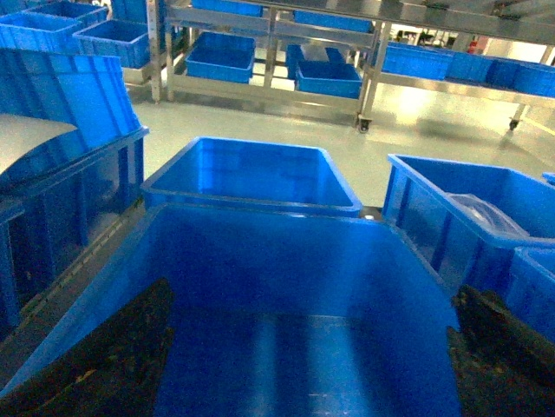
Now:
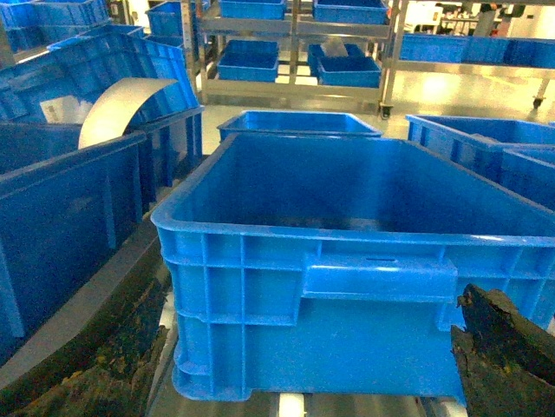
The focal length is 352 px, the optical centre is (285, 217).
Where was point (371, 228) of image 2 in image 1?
[338, 332]
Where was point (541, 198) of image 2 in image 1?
out of view
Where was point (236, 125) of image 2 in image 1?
[178, 165]
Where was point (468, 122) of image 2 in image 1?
[457, 166]
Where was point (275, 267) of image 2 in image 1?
out of view
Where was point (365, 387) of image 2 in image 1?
out of view
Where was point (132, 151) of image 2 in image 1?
out of view
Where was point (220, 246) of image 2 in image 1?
out of view
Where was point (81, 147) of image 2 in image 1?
out of view
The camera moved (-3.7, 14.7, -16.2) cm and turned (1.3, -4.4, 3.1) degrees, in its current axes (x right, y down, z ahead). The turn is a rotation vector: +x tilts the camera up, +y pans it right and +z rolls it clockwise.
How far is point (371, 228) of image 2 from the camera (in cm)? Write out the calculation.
In image 1: (338, 332)
Lens distortion: small
With the camera's turn undone = (338, 332) rotated by (-1.3, 4.4, -3.1) degrees = (373, 339)
Disparity in y = 339 - 228 = 111 px
Pixels from centre = 339 - 217 = 122 px
Depth = (focal length · move down - pixels from centre · move ahead) / disparity = (352 · 14.7 - 122 · (-16.2)) / 111 = (5174.4 - (-1976.4)) / 111 = 7150.8 / 111 = 64.4 cm
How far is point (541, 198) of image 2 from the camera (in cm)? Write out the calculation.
In image 1: out of view, so can't triangulate
Depth by eye ≈ 49.7 cm
